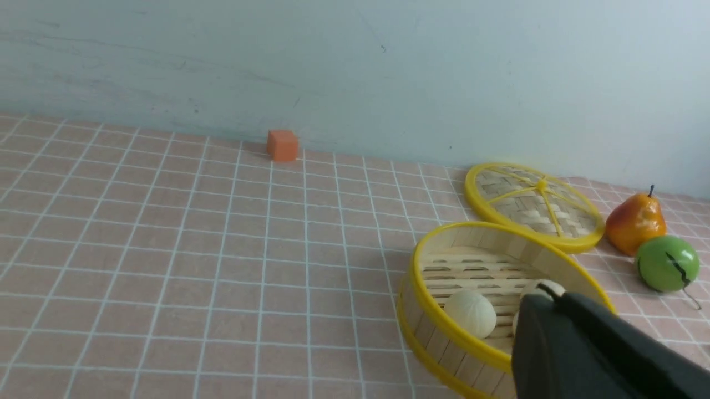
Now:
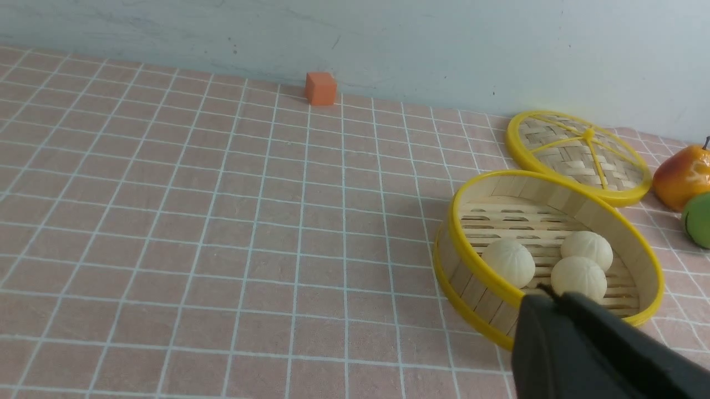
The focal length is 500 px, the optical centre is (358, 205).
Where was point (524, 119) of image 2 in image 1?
[480, 171]
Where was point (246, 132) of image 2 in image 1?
[207, 189]
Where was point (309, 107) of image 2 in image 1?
[271, 163]
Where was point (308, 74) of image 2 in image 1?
[270, 131]
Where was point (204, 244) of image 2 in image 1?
[162, 304]
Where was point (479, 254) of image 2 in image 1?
[441, 305]
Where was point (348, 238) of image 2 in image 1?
[311, 293]
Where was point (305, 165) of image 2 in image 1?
[268, 220]
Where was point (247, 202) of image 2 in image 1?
[207, 260]
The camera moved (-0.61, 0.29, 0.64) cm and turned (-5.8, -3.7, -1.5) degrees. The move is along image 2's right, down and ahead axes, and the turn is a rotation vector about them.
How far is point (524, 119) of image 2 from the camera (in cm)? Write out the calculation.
In image 1: (480, 171)
Lens distortion: small
Without the rotation = (480, 171) rotated by (5.8, 3.7, 1.5) degrees = (518, 122)
Parallax in x = 518 - 524 = -6 px, too small to triangulate
Depth by eye: about 78.5 cm
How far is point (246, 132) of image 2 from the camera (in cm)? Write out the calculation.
In image 1: (207, 189)
Lens distortion: small
Without the rotation = (207, 189) rotated by (5.8, 3.7, 1.5) degrees = (242, 135)
Parallax in x = 242 - 246 = -4 px, too small to triangulate
Depth by eye: about 65.0 cm
